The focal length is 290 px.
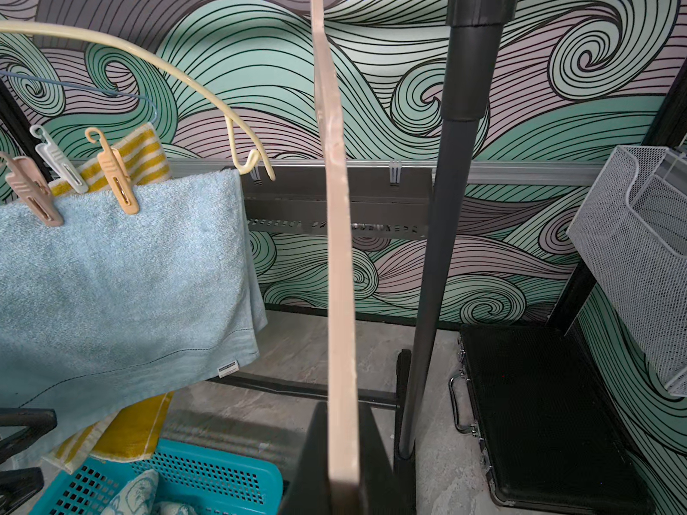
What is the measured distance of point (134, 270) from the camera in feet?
1.074

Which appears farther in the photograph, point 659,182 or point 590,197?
point 590,197

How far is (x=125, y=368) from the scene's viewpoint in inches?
15.25

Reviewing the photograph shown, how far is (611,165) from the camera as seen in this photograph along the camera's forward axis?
1.383ft

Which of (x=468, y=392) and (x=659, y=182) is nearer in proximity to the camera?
(x=659, y=182)

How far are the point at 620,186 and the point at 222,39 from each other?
0.650 meters

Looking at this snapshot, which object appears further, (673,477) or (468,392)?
(468,392)

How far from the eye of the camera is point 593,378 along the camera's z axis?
0.554 m

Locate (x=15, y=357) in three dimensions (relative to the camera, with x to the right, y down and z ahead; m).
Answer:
(-0.358, 0.101, 0.309)

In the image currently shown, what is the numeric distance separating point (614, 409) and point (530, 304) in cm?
23.1

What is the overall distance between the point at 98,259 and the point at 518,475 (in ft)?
2.095

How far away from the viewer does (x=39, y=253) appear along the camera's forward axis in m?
0.278

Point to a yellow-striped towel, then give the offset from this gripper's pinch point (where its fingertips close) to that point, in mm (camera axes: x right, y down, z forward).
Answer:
(137,156), offset (-217, -150, 205)

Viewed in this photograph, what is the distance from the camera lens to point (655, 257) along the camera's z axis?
34.7cm

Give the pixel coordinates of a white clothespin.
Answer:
(59,163)

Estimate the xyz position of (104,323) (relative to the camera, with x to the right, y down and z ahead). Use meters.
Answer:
(-0.289, 0.074, 0.344)

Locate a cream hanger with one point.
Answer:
[118,45]

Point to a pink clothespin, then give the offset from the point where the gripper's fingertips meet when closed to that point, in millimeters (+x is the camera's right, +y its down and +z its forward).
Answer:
[33, 189], offset (-263, -104, 145)

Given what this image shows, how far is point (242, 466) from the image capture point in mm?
437

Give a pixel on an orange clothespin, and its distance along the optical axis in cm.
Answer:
(117, 178), 27.2 cm

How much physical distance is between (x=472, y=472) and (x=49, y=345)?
643mm

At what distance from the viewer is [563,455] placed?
1.556 ft

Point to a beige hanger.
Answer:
(335, 267)
